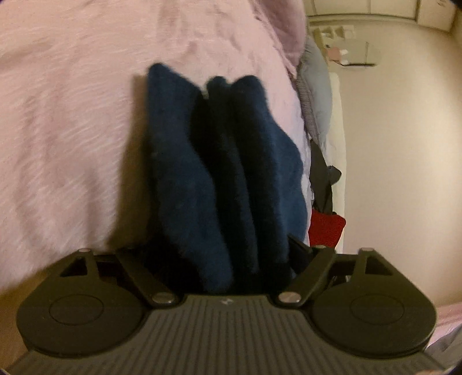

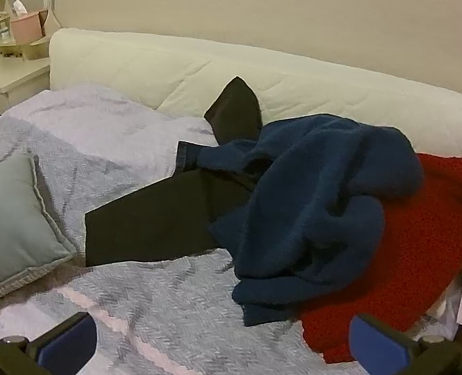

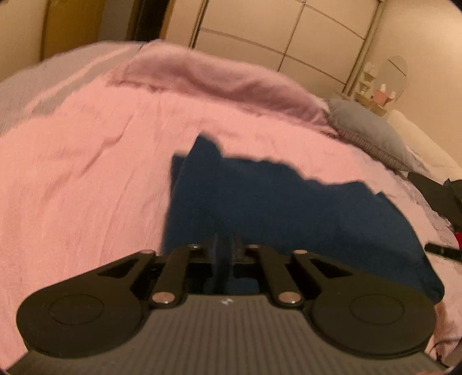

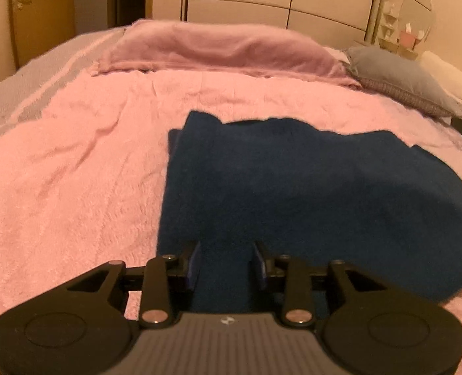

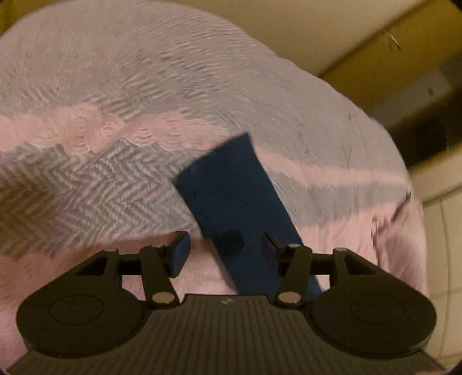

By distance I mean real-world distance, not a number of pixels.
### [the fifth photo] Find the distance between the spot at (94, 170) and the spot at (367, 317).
0.150 meters

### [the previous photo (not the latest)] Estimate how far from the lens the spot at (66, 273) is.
0.147 meters

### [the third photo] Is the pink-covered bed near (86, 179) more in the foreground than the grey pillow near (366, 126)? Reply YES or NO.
YES

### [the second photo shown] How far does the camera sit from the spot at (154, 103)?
1.083 meters

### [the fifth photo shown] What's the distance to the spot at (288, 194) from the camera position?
0.234 meters

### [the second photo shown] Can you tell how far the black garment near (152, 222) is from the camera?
0.755 meters

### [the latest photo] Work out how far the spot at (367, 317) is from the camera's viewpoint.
0.044 meters

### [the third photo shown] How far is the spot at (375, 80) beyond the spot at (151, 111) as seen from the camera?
1.190 meters

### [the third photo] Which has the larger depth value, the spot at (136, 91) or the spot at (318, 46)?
The spot at (318, 46)

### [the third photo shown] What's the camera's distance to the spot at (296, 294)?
0.060 meters

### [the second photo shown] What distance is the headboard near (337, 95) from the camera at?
0.842 meters

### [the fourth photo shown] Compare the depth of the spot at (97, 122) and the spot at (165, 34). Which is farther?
The spot at (165, 34)

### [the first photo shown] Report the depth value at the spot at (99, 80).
0.088 meters

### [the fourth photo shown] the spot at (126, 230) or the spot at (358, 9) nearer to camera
The spot at (126, 230)

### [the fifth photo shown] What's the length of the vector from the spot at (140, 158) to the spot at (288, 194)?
0.161 meters

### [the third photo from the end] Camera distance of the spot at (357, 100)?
1.862 meters

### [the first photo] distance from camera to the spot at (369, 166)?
1.403 meters

